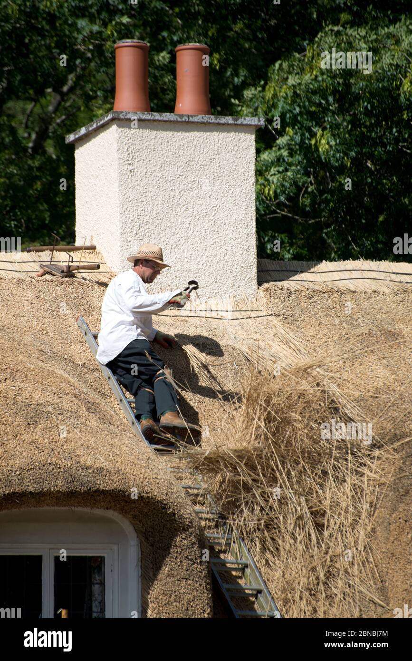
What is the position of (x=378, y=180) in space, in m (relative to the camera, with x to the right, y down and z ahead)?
(2.49, -2.16, 26.86)

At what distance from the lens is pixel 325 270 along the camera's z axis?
20359 mm

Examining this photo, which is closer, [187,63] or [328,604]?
[328,604]

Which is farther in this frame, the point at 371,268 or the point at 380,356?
the point at 371,268

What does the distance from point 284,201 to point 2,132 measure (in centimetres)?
925

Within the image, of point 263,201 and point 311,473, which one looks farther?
point 263,201

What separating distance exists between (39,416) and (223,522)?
1670mm

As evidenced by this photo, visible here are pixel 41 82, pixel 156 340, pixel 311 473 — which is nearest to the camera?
pixel 311 473

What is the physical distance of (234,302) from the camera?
1850cm

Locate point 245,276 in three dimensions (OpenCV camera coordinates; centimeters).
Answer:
(40, -56, 1898)

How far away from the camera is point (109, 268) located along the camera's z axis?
18.6 meters

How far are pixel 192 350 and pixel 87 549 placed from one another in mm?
4528

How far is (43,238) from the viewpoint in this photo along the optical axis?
107 feet

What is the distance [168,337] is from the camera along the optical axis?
51.7ft

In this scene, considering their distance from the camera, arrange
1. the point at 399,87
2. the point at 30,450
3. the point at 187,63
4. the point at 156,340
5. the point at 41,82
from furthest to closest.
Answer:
the point at 41,82 → the point at 399,87 → the point at 187,63 → the point at 156,340 → the point at 30,450

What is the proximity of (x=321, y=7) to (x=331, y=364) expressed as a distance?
49.3 feet

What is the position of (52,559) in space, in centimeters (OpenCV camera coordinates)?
(-95, 141, 1145)

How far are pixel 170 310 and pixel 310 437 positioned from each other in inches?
179

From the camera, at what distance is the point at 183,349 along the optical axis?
624 inches

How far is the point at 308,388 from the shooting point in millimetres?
14102

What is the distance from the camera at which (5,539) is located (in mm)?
11289
